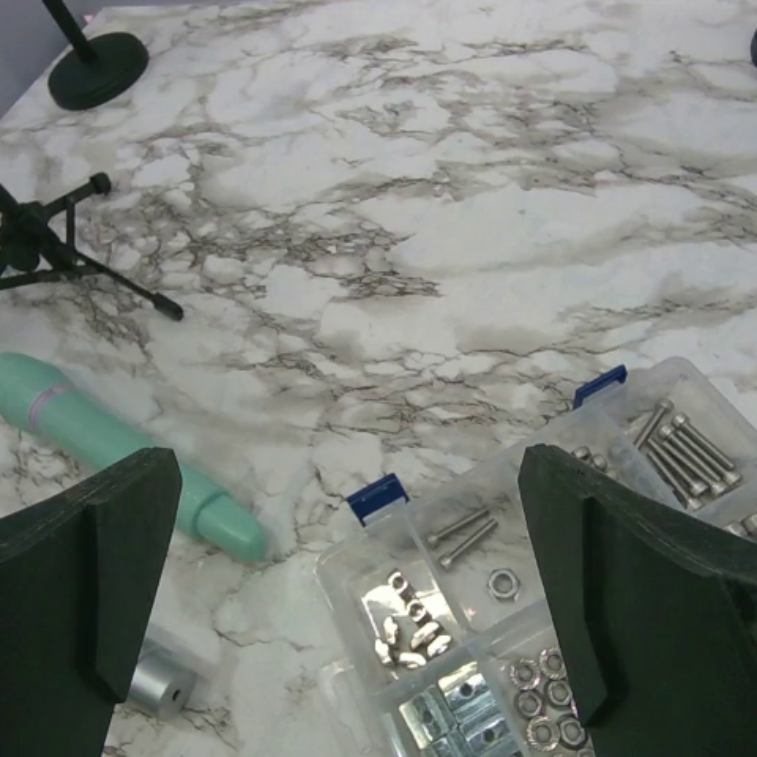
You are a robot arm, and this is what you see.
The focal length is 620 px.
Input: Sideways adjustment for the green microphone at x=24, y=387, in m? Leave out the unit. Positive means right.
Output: -0.210
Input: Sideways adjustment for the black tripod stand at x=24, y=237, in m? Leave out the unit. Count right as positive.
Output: -0.232
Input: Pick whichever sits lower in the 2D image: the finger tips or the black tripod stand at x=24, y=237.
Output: the finger tips
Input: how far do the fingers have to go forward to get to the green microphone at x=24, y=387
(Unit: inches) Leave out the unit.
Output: 6.5
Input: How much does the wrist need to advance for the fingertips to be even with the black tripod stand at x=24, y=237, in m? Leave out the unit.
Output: 0.268
